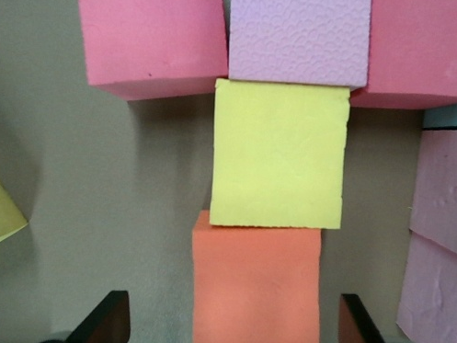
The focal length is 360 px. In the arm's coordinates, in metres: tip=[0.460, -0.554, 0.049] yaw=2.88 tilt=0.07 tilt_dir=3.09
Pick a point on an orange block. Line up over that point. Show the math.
Orange block: at (255, 288)
Where the gripper would land: (235, 312)
Error right in the picture ≈ 0.009 m
Error up in the picture ≈ 0.012 m
Picture right, in the arm's axes = (cos(yaw), sin(yaw)) = (cos(2.88), sin(2.88)) = (-0.966, 0.259)
Picture up, in the arm's axes = (-sin(yaw), cos(yaw)) = (-0.259, -0.966)
Move = error right × picture right + error up × picture up = 0.009 × (-0.966, 0.259) + 0.012 × (-0.259, -0.966) = (-0.012, -0.009) m
New position = tip + move = (0.460, -0.554) + (-0.012, -0.009) = (0.448, -0.563) m
Distance to move = √((-0.012)² + (-0.009)²) = 0.015 m
Lined up to begin with (within 0.02 m)? 0.015 < 0.02, so yes
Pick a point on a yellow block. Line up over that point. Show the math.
Yellow block: at (280, 153)
Where the gripper would land: (235, 312)
Error right in the picture ≈ 0.022 m
Error up in the picture ≈ 0.073 m
Picture right, in the arm's axes = (cos(yaw), sin(yaw)) = (cos(2.88), sin(2.88)) = (-0.966, 0.259)
Picture up, in the arm's axes = (-sin(yaw), cos(yaw)) = (-0.259, -0.966)
Move = error right × picture right + error up × picture up = 0.022 × (-0.966, 0.259) + 0.073 × (-0.259, -0.966) = (-0.040, -0.065) m
New position = tip + move = (0.460, -0.554) + (-0.040, -0.065) = (0.420, -0.619) m
Distance to move = √((-0.040)² + (-0.065)²) = 0.076 m
Lined up to begin with (within 0.02 m)? 0.076 ≥ 0.02, so no
